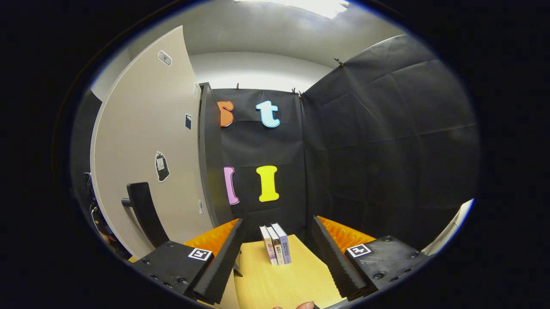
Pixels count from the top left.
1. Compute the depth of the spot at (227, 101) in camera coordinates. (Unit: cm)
Around 101.0 cm.
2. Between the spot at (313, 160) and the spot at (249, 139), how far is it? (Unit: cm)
Around 55.8 cm.
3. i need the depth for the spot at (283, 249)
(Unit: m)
Around 0.518 m.
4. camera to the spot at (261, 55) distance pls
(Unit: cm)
Around 128.5 cm.
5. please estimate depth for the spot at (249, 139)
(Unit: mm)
Around 1060 mm.
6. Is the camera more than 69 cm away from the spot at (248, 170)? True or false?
True.
